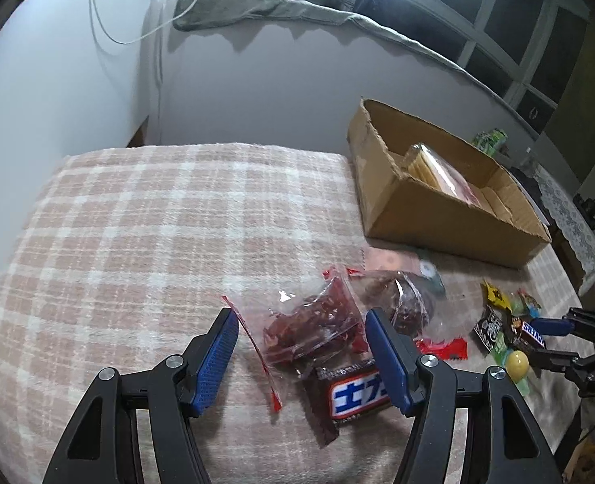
Tell me which of the spot at (x=269, y=66) and the spot at (x=191, y=129) sits nearer to the lens. Answer: spot at (x=269, y=66)
From the camera's point of view, which is nearer: the spot at (x=499, y=188) or the spot at (x=228, y=439)? Answer: spot at (x=228, y=439)
Between the spot at (x=415, y=310) and the spot at (x=369, y=241), which is further from where the shot was taken? Answer: spot at (x=369, y=241)
Estimate how far from the lens the spot at (x=375, y=265) is. [millimetres] Leave out the unit. Answer: 177
Estimate, in the real 3D scene, the distance from the spot at (x=415, y=310) to the spot at (x=269, y=66). [millimetres] Leave out the unit. Answer: 609
What is the direct line distance between the spot at (x=499, y=188) and the spot at (x=369, y=241) in millimetres? Leave out the unit. Answer: 284
